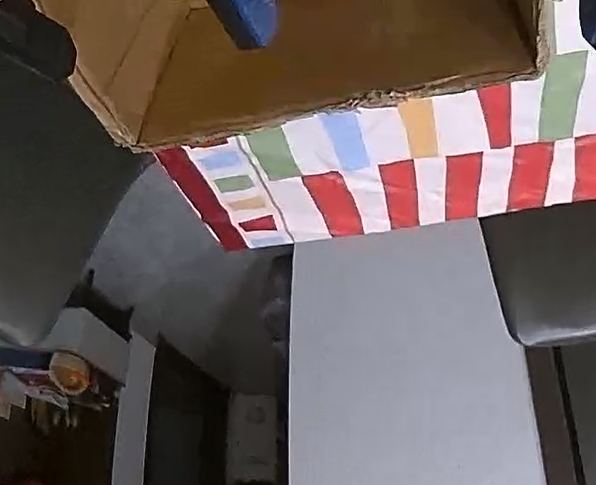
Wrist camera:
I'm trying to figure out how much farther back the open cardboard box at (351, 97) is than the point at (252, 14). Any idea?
It's 15.5cm deeper.
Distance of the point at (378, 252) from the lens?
Maybe 151.3cm.
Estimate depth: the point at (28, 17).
Estimated at 12.9cm.
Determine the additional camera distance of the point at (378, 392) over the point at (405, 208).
Depth difference is 71.2cm.
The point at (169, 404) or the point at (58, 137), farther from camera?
The point at (169, 404), I'd say.
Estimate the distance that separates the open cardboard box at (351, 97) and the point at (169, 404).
Looks like 289.2cm.
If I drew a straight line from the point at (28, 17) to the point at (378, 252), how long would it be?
Around 142.0cm.
